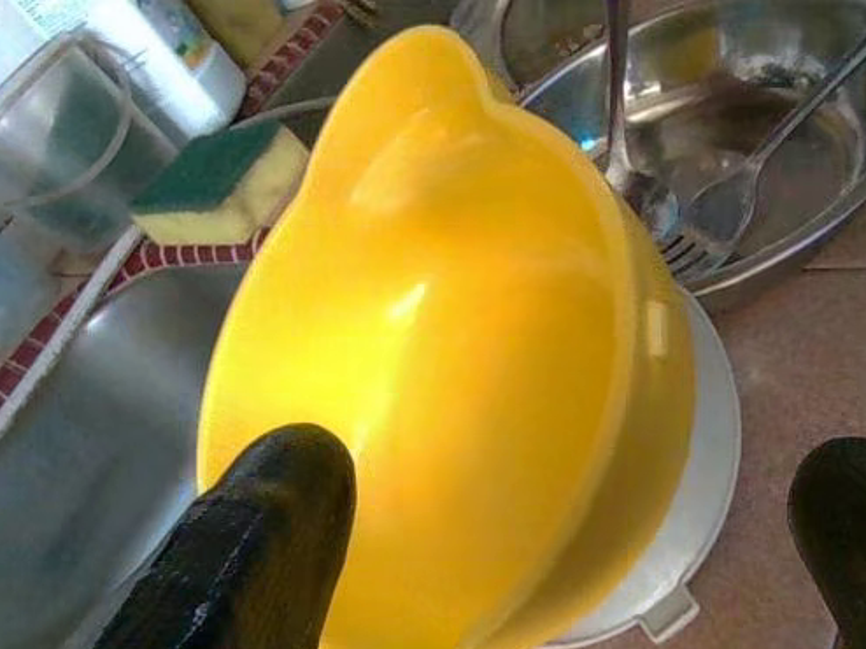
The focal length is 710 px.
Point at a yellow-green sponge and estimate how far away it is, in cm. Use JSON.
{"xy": [228, 183], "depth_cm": 36.7}
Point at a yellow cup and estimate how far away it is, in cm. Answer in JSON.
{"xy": [454, 302], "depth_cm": 17.8}
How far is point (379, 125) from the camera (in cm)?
16.5
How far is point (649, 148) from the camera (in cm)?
24.3
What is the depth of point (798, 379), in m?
0.172
